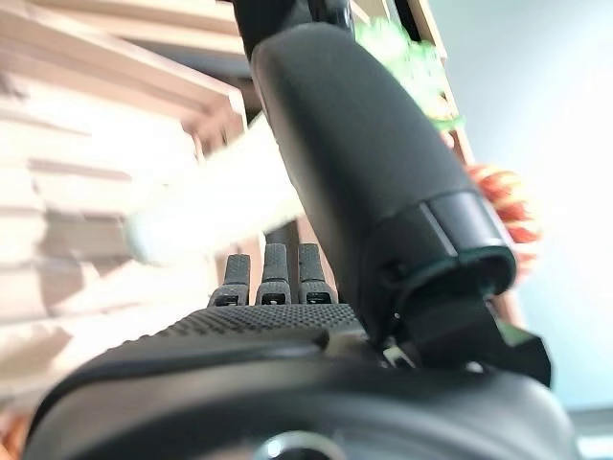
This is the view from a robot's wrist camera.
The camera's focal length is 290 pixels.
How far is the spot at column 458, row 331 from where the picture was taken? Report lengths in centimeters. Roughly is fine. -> 6 cm
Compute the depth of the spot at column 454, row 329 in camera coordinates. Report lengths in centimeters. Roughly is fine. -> 6 cm
